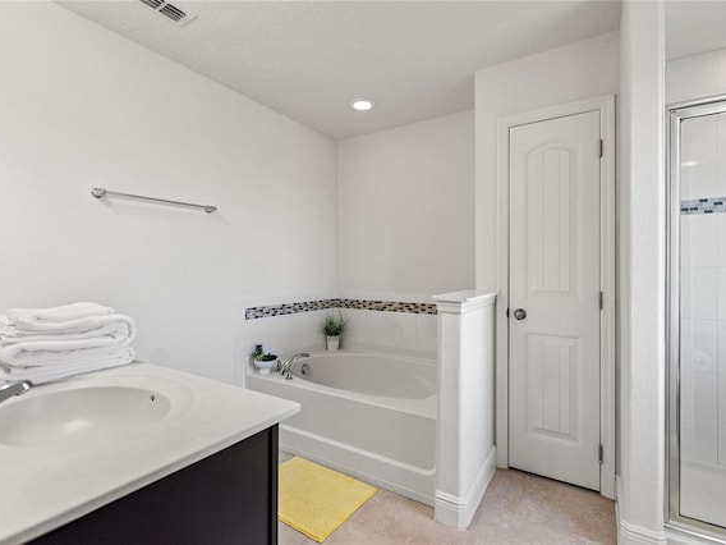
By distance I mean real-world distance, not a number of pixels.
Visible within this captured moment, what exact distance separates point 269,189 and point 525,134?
70.1 inches

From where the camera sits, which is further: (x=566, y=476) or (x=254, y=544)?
(x=566, y=476)

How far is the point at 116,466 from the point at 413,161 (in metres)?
2.77

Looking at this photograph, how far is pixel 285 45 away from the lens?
6.65ft

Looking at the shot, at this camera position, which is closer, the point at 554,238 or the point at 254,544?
the point at 254,544

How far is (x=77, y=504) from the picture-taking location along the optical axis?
0.62 meters

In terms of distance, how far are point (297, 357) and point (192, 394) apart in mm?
1554

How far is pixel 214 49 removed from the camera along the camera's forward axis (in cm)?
207

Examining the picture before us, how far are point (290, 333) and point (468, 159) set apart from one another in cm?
190

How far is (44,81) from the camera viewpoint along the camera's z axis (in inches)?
66.9

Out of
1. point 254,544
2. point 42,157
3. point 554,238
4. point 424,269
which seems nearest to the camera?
point 254,544

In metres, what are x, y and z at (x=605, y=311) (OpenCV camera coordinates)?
(1.23, 0.20, 1.85)

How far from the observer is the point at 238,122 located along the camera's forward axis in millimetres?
2563

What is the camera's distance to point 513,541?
5.13 feet

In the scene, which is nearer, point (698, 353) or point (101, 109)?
point (698, 353)

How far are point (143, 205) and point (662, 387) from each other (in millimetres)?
2543

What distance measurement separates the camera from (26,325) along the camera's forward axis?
1304 millimetres

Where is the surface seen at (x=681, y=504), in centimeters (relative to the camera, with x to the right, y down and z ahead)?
(125, 91, 143)

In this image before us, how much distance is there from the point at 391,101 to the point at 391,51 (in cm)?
60

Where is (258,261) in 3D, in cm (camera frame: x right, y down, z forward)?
(-75, -8, 273)

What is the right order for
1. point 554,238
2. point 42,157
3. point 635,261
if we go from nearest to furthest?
1. point 635,261
2. point 42,157
3. point 554,238

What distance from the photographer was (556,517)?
1.71m

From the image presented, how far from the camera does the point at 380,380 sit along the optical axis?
296 cm
